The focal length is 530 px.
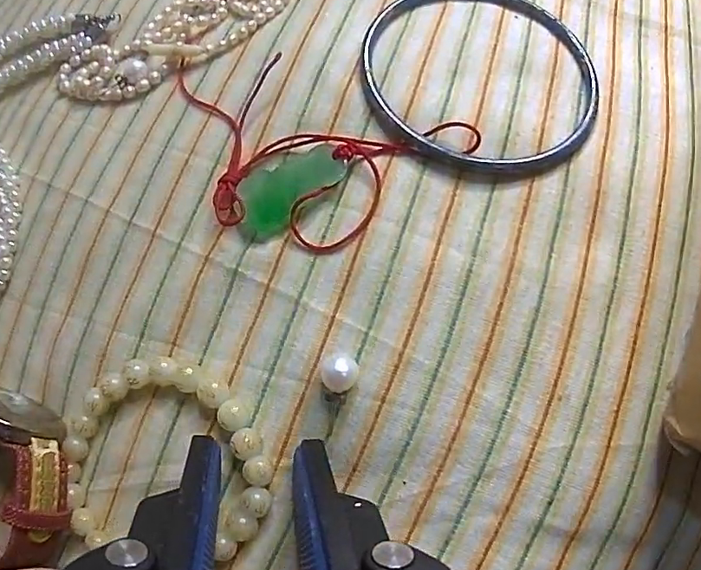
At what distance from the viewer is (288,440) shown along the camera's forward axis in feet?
0.405

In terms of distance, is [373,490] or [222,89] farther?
[222,89]

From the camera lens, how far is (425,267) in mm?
131

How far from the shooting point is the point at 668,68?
0.455 ft

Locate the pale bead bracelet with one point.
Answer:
(158, 375)

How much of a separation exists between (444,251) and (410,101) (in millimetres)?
45

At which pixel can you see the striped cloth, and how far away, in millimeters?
[504, 403], 120 millimeters

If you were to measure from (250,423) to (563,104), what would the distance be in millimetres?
122

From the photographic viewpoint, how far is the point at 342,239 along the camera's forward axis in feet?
0.444

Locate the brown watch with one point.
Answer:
(16, 474)

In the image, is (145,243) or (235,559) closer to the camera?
(235,559)

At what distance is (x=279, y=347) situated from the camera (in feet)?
0.426

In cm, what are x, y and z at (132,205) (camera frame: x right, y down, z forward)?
(-6.3, -2.4, 14.6)

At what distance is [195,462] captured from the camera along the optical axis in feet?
0.345

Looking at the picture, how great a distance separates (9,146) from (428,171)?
0.480 ft

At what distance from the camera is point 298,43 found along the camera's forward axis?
0.505ft

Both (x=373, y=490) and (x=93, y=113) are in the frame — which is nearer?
(x=373, y=490)

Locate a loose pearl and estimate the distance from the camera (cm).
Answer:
(340, 373), 12.1 cm

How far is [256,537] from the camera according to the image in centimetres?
11.9

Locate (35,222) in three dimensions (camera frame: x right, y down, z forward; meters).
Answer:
(-0.101, -0.022, 0.150)

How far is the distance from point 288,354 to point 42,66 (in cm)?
14.8
